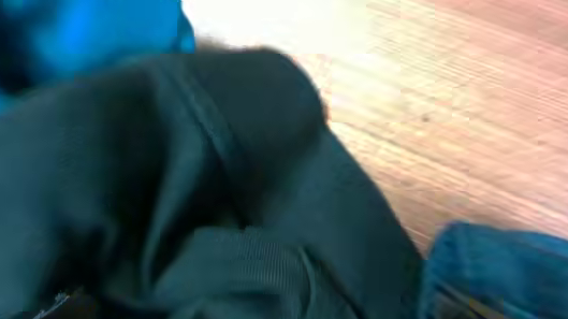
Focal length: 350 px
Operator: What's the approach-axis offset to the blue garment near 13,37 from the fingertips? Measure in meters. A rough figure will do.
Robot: 0.04 meters
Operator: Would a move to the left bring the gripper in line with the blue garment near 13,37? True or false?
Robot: True
